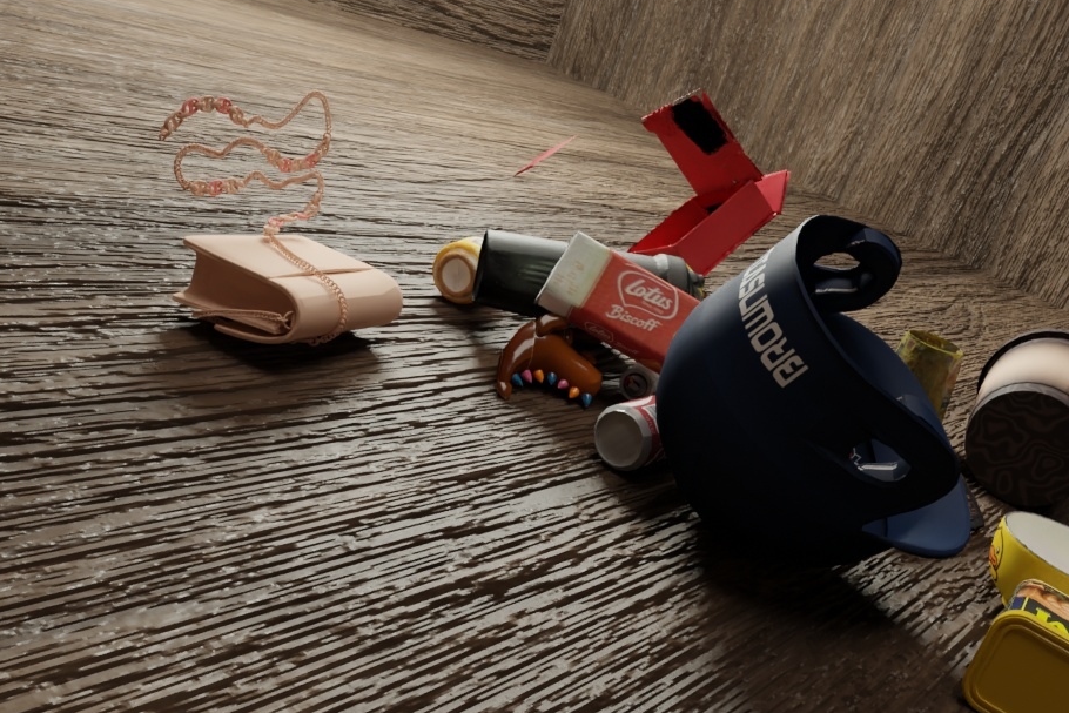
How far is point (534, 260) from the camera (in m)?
0.98
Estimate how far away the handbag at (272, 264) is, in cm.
82.0
